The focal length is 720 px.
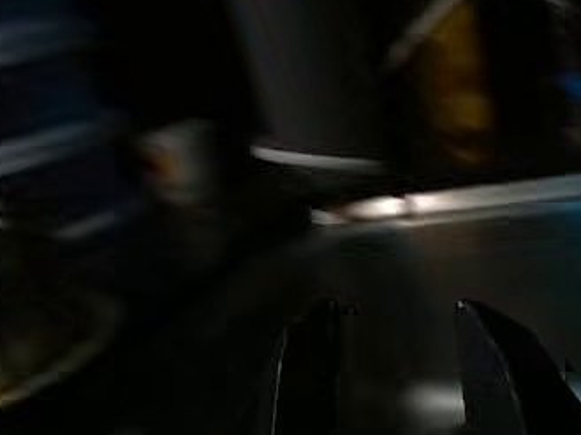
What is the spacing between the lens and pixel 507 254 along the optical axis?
558 mm

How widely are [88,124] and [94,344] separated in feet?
1.195

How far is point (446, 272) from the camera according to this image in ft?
1.921

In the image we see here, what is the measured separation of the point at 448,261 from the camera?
1.909 ft

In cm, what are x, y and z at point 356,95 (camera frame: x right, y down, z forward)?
(5.9, -10.8, 62.2)

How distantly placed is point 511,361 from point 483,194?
19.64 inches

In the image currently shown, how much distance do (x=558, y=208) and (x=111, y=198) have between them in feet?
1.486

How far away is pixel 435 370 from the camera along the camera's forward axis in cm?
61.3

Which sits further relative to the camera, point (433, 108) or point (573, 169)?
point (433, 108)

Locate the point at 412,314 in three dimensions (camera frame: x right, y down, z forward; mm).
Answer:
(106, 84, 608)

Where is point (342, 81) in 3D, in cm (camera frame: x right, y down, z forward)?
(4.6, -11.8, 61.4)

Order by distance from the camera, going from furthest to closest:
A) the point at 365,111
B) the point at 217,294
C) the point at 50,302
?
the point at 365,111 → the point at 217,294 → the point at 50,302

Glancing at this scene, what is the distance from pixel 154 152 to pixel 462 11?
1.173 ft

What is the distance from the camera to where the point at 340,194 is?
639mm

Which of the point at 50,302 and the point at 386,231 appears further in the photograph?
the point at 386,231

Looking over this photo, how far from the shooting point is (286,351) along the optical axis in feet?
0.311

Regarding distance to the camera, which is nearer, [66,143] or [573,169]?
[573,169]

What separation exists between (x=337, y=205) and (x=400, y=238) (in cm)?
7.6

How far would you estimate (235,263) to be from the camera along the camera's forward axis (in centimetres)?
56.2

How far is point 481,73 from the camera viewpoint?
0.612 meters

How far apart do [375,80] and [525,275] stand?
0.221 m

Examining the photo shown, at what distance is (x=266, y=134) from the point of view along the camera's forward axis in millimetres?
670

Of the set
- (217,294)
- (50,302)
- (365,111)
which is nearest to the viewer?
(50,302)
